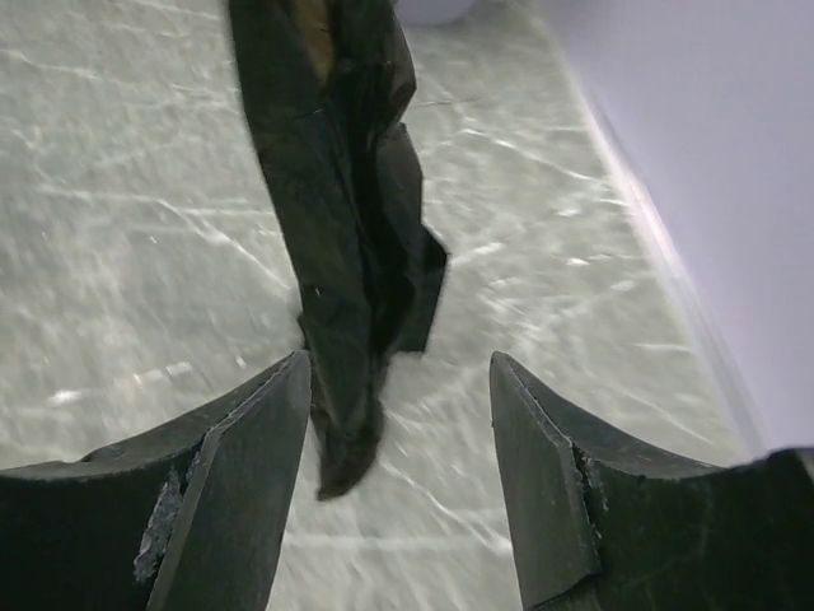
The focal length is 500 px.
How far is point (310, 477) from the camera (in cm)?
42.6
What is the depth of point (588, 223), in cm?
56.2
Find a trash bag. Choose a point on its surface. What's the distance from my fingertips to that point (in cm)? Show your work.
Where the fingertips would meet: pixel (398, 365), depth ≈ 14.9 cm
Trash bag: pixel (326, 75), depth ≈ 18.8 cm
Ahead = object depth − fingertip depth = 18.8 − 14.9 = 3.9 cm
Right of the fingertips ≈ -2.9 cm
Down from the fingertips ≈ -10.4 cm
Distance = √(ahead² + right² + down²) = √(3.9² + (-2.9)² + (-10.4)²) = 11.5 cm
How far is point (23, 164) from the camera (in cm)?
45.8
